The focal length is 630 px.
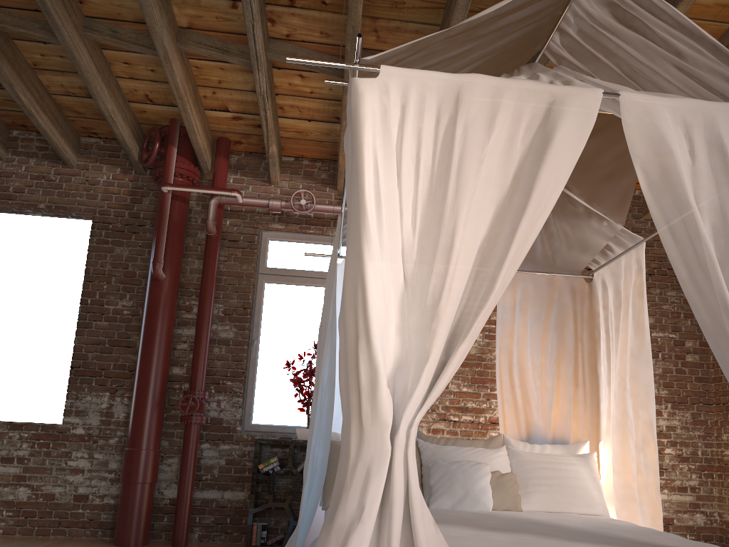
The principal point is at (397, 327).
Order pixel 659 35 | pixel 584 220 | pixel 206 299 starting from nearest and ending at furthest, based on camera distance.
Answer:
pixel 659 35
pixel 584 220
pixel 206 299

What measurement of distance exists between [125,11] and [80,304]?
7.92ft

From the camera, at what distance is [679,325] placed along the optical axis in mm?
5873

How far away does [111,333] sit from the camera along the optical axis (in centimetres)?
526

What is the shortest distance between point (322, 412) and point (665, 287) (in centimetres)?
391

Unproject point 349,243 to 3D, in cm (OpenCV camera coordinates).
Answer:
(-15, -27, 204)

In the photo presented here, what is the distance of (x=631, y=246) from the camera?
386 cm

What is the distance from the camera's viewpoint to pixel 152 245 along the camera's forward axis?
5170 mm

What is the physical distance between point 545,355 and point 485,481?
1090 millimetres

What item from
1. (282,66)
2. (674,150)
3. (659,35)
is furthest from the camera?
(282,66)

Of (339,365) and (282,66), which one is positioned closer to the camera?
(339,365)

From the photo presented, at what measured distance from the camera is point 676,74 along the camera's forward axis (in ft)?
8.38

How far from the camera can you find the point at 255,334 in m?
5.47

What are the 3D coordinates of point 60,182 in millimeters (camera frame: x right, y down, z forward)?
(-2911, -1256, 5436)

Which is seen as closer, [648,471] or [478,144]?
[478,144]

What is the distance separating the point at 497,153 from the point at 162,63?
288 centimetres

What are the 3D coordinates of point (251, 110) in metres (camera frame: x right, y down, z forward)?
(-1.15, -1.73, 5.00)

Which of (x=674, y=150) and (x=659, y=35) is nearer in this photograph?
(x=674, y=150)

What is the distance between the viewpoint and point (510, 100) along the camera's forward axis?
84.0 inches

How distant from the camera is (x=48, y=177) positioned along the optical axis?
5430 mm

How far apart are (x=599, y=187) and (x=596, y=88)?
1.53 m

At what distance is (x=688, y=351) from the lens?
19.1ft

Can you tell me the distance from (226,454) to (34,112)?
300cm
